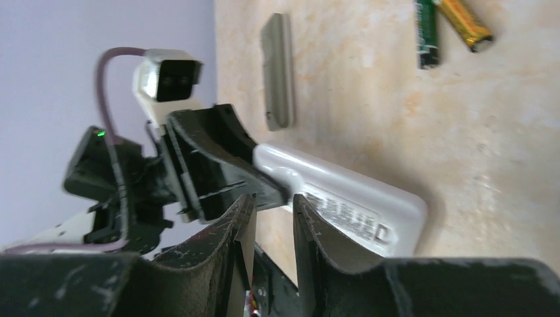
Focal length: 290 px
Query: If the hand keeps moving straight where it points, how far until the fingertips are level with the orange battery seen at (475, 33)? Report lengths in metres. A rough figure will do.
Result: ~0.05 m.
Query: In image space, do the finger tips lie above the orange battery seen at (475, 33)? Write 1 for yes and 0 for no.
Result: 0.
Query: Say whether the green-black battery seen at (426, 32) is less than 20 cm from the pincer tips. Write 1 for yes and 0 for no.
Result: 1
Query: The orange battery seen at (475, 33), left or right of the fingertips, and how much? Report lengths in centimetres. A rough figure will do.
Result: Right 10 cm.
